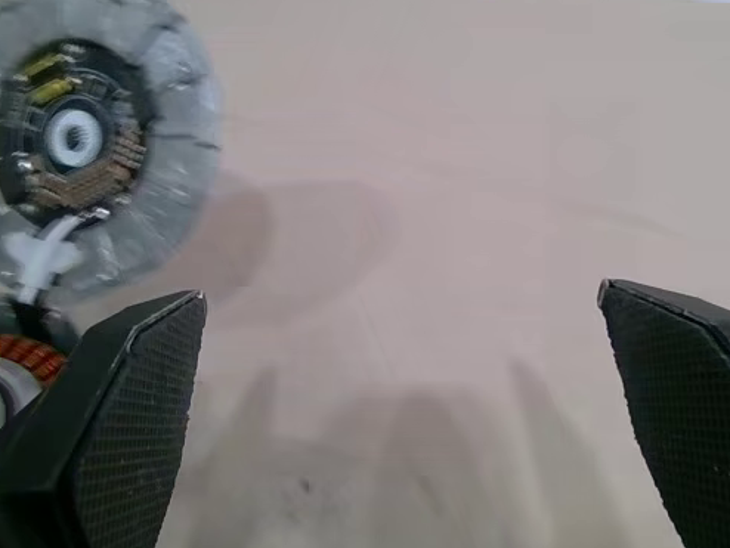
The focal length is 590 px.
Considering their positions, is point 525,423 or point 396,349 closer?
point 525,423

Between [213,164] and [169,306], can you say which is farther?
[213,164]

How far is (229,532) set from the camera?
5.66 inches

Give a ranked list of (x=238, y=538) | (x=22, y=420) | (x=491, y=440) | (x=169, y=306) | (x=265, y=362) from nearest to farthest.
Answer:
(x=22, y=420), (x=169, y=306), (x=238, y=538), (x=491, y=440), (x=265, y=362)

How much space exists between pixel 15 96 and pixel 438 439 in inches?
6.25

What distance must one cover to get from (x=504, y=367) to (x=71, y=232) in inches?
5.31

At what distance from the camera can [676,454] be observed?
0.082m

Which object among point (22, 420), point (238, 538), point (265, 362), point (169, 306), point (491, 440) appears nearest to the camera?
point (22, 420)

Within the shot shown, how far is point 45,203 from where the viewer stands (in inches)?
6.55

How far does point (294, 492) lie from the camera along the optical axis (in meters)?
0.152

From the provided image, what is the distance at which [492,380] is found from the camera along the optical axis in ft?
0.587

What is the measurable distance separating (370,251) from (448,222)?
1.48 inches

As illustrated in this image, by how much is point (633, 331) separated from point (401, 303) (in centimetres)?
11.5

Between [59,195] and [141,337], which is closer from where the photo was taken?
[141,337]

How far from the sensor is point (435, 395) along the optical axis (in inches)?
6.90

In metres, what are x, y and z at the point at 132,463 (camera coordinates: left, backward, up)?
(0.029, -0.071, -0.023)

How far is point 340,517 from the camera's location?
14.7 centimetres

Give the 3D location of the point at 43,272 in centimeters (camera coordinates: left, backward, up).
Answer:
(9.1, -16.2, 0.0)

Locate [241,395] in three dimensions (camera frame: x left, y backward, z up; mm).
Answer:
(37, -176, -37)

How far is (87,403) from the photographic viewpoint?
0.064m

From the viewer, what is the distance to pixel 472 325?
196mm

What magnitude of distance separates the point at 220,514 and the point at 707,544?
0.111 metres

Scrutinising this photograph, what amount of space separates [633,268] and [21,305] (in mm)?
204
